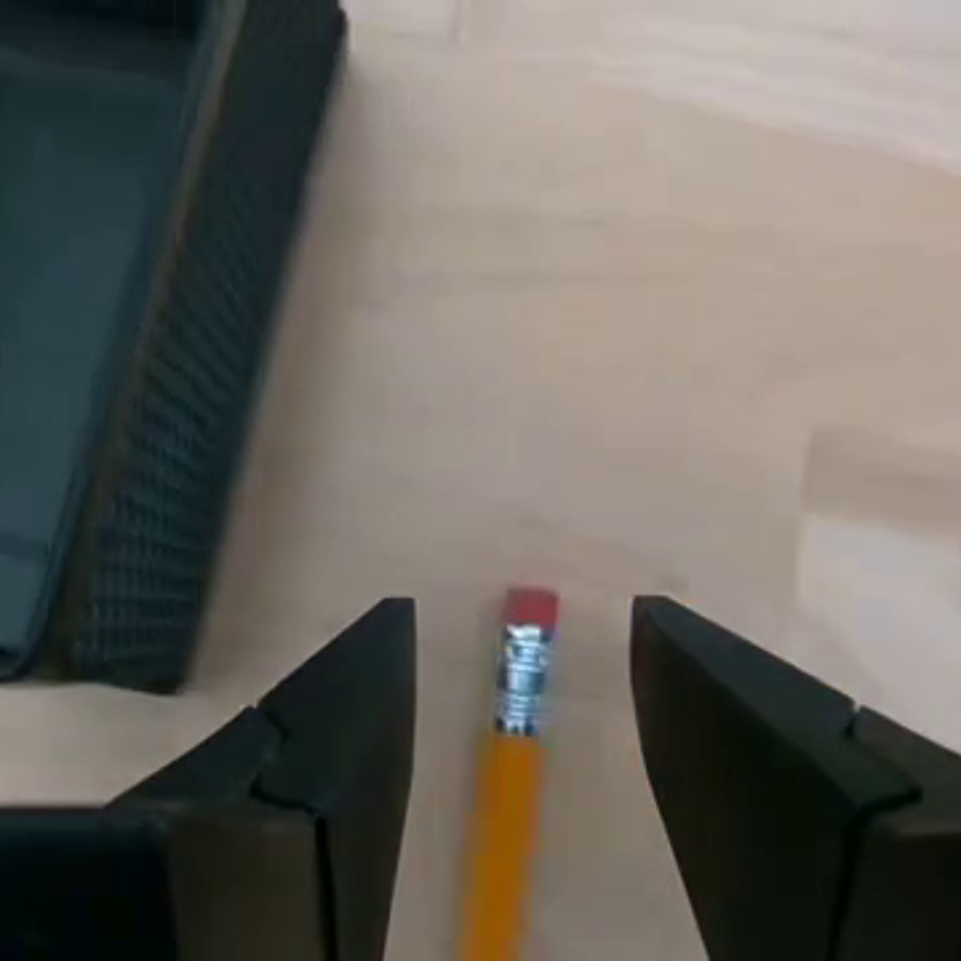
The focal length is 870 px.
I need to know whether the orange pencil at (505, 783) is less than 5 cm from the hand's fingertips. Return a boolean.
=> True
